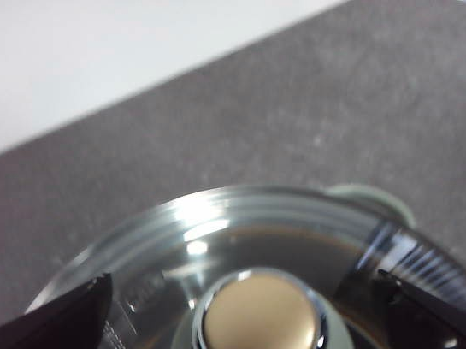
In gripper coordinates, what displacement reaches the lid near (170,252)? left 1.7 in; down 1.3 in; forward 3.5 in
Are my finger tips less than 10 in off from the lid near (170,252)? yes
